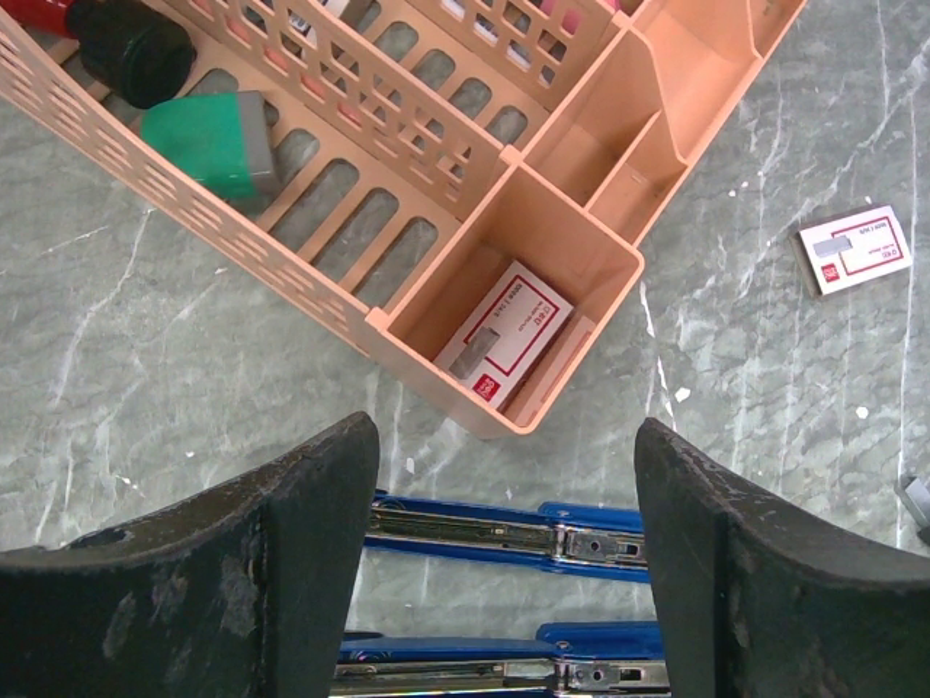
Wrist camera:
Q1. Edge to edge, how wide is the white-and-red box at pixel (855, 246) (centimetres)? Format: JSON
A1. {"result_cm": 3.9}

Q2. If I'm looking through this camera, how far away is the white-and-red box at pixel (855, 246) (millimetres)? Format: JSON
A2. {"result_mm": 360}

